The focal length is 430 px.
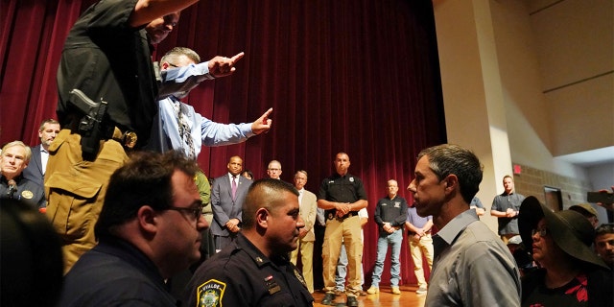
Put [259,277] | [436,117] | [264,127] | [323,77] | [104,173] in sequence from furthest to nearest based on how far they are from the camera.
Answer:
[436,117] > [323,77] > [264,127] > [259,277] > [104,173]

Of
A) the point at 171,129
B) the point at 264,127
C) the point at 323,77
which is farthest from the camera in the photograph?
the point at 323,77

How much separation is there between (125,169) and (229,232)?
3.32 m

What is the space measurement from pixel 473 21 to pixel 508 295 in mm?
6882

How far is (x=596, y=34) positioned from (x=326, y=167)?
5663 millimetres

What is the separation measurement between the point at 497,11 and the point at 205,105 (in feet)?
19.6

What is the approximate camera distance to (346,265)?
16.4ft

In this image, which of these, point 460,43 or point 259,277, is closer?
point 259,277

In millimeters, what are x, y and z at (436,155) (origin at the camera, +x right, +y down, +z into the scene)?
(456, 8, 1508)

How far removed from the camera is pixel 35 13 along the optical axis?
4078mm

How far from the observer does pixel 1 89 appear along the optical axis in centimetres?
380

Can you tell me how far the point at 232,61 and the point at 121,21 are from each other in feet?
1.42

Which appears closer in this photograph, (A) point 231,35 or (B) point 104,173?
(B) point 104,173

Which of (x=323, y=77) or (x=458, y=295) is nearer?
(x=458, y=295)

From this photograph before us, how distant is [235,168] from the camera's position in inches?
178

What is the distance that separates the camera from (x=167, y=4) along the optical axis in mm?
1250

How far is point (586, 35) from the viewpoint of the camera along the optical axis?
782 cm

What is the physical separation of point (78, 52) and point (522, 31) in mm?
8998

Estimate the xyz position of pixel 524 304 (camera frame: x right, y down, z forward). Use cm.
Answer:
(92, 64, 181)

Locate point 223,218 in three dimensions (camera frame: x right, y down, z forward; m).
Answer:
(-0.82, 0.64, 4.20)

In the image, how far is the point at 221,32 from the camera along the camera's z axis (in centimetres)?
548

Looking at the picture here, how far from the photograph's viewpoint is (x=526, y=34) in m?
8.58

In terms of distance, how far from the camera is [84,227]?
1165 millimetres
